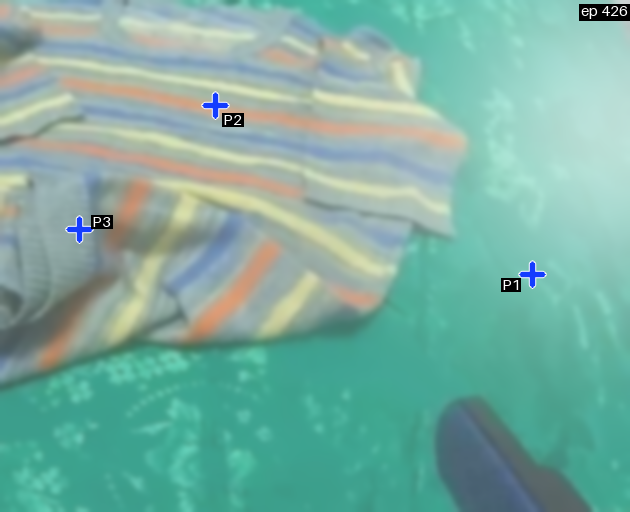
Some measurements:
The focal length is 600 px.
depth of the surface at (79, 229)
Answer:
27.7cm
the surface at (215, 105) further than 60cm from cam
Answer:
No
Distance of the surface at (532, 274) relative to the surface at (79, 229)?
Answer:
28.7cm
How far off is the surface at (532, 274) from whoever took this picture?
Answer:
39.1cm
